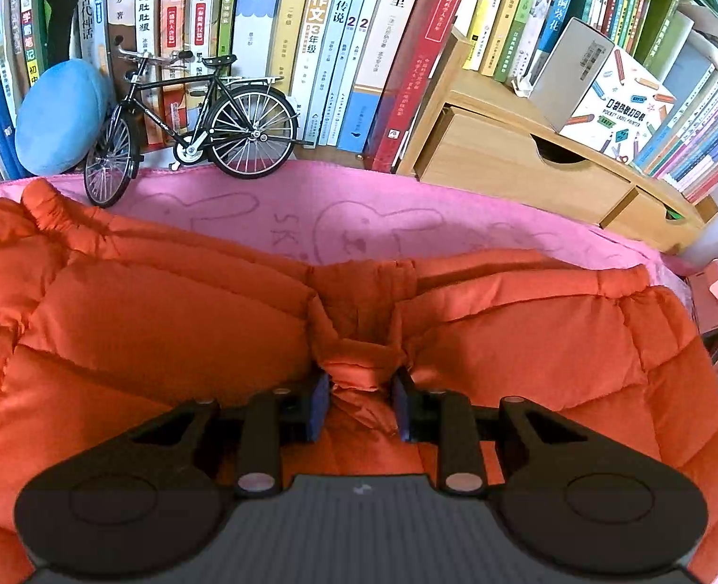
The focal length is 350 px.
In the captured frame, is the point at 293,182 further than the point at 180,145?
Yes

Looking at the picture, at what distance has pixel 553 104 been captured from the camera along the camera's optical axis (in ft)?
0.726

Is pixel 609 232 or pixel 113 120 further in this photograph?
pixel 609 232

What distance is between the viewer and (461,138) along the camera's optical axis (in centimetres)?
22.6

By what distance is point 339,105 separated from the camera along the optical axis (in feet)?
0.777

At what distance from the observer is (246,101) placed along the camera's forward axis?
20.7 cm

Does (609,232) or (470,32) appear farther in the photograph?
(609,232)

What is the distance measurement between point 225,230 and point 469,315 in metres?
0.151

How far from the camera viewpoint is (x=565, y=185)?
0.875 feet

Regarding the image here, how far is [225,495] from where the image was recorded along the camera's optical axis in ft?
0.178

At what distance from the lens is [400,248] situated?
23.1cm

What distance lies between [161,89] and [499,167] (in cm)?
25.8

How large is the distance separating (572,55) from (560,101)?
0.139 feet

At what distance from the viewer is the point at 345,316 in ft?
0.490

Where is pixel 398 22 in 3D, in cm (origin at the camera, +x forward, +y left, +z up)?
(17.9, -2.5, 17.5)

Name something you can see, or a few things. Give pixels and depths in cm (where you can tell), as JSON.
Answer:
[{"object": "pink blanket", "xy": [410, 200], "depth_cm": 25.2}, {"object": "toy bike", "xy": [193, 125]}, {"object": "orange puffy coat", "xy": [150, 319]}]

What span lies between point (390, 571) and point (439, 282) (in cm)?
13.6

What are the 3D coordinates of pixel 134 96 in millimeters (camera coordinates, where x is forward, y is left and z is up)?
(167, 145, 126)
